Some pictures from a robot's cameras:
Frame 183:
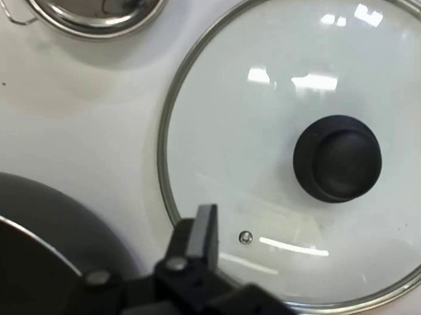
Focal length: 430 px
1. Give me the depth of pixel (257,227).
Pixel (257,227) sits 33.4 centimeters from the camera.
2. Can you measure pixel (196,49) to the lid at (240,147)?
distance from pixel (196,49) to the lid at (240,147) is roughly 7.8 centimeters
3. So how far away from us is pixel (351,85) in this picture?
The distance between the lens and pixel (351,85) is 32.0 centimeters.
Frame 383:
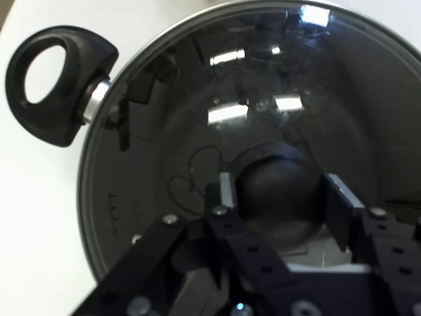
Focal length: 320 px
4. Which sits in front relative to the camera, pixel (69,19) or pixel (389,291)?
For pixel (69,19) versus pixel (389,291), closer to the camera is pixel (389,291).
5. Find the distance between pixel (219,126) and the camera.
The estimated depth of pixel (219,126) from the camera is 20.3 centimeters.
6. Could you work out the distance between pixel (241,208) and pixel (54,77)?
In the real scene, pixel (241,208) and pixel (54,77) are separated by 27.4 centimeters, point to point.
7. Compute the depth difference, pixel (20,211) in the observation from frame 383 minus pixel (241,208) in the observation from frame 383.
The additional distance from the camera to pixel (20,211) in the observation from frame 383, beyond pixel (241,208) in the observation from frame 383, is 18.0 centimeters.
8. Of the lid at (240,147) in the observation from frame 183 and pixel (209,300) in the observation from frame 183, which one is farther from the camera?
As for pixel (209,300) in the observation from frame 183 and the lid at (240,147) in the observation from frame 183, the farther away is the lid at (240,147) in the observation from frame 183.
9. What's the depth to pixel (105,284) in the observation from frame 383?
The camera is separated from pixel (105,284) in the observation from frame 383 by 8.8 centimeters.
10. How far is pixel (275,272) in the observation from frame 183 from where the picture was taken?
Pixel (275,272) in the observation from frame 183 has a depth from the camera of 33.8 centimeters.
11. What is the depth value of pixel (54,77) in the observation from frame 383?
The camera sees pixel (54,77) in the observation from frame 383 at a depth of 33.8 centimeters.
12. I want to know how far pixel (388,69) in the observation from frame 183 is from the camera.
Looking through the camera, pixel (388,69) in the observation from frame 183 is about 31.7 centimeters away.
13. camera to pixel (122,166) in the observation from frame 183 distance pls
From where the picture was taken, pixel (122,166) in the observation from frame 183 is about 33.0 centimeters away.
